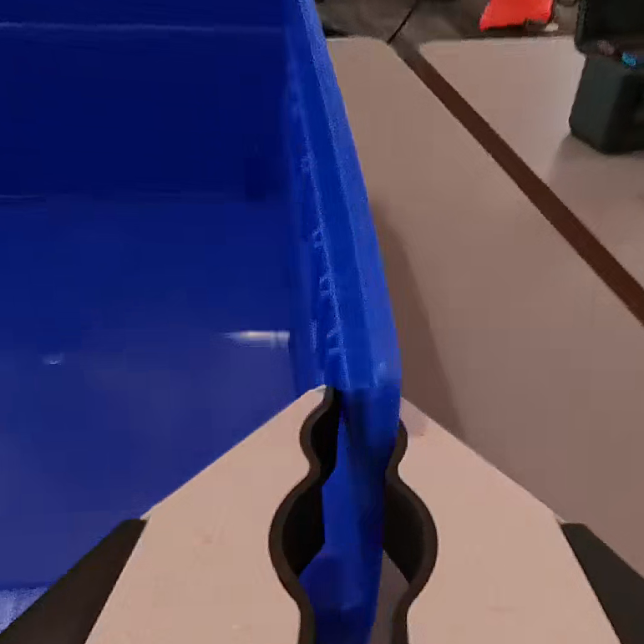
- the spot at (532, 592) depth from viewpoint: 3.0 in
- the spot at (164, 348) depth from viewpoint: 11.1 in
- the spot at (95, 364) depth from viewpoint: 10.7 in
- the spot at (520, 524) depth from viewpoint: 3.5 in
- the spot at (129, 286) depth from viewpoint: 12.4 in
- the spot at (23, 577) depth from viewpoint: 7.6 in
